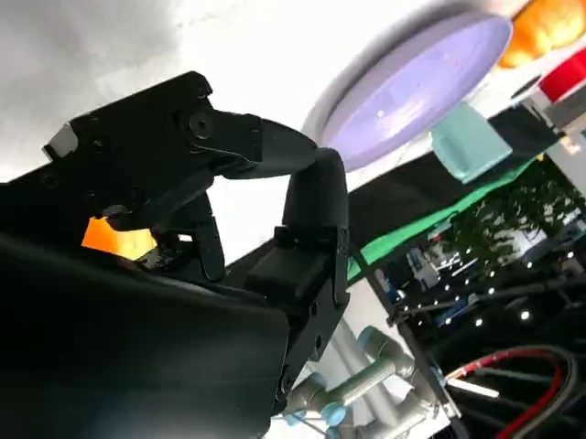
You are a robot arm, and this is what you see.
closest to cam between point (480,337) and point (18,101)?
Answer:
point (18,101)
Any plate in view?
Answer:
yep
